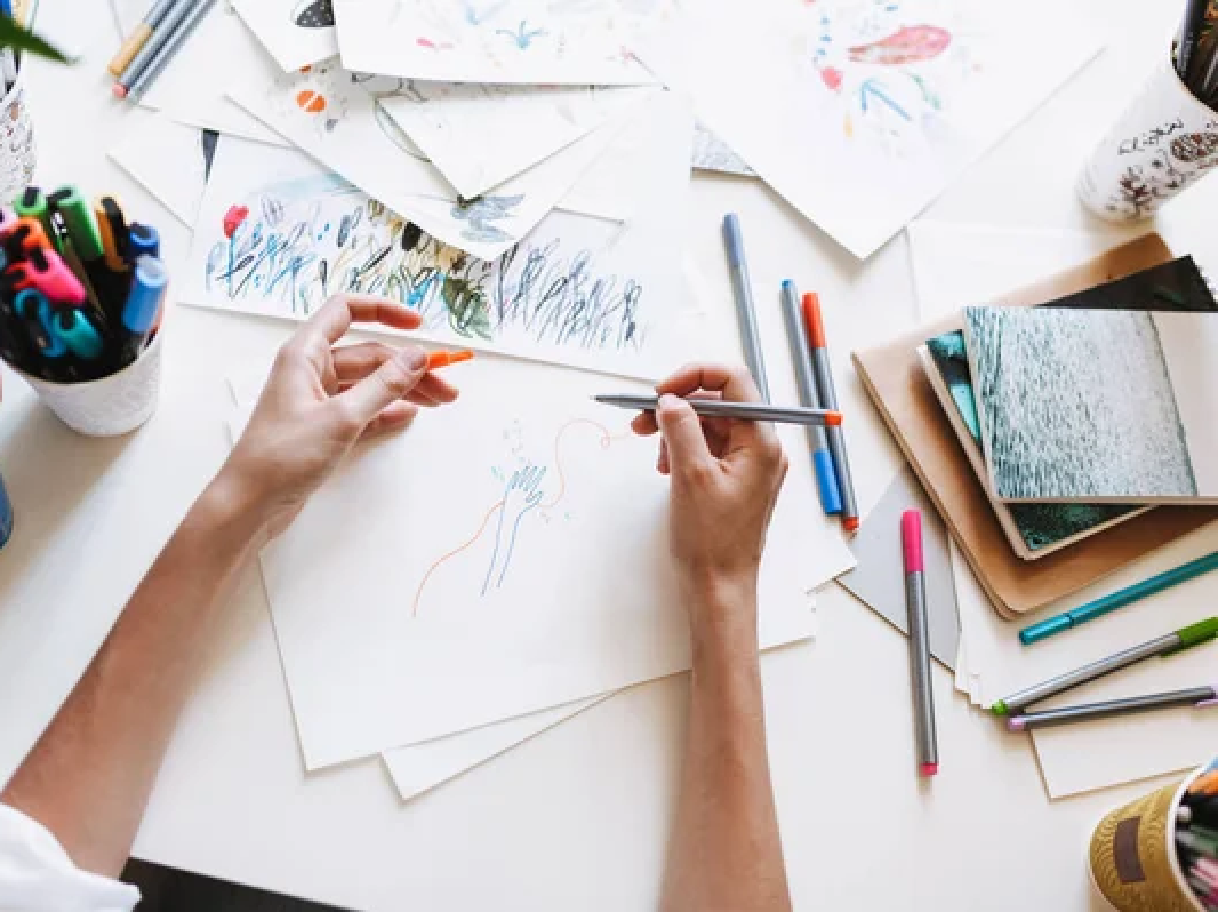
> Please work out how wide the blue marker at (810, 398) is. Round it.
Approximately 0.01 m.
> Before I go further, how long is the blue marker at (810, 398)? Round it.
Approximately 0.15 m.
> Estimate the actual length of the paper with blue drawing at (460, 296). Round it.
Approximately 0.31 m.
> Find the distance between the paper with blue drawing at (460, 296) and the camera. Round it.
Approximately 0.93 m.
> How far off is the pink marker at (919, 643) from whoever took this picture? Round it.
Approximately 0.87 m.
